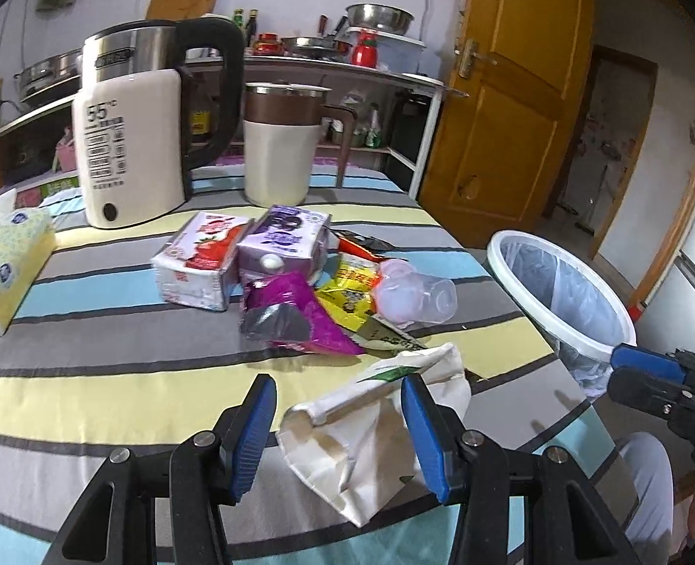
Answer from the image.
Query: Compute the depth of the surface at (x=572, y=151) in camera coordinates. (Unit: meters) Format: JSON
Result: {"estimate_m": 2.158}
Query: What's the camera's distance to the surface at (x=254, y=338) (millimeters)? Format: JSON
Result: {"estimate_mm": 138}
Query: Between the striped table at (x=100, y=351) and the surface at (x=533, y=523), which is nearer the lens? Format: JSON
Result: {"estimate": "surface at (x=533, y=523)"}
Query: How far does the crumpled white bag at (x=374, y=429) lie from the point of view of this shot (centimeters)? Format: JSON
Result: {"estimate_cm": 11.2}
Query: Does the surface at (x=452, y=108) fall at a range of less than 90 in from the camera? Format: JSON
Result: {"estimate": true}
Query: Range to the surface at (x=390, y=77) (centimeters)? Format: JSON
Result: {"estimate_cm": 79.7}
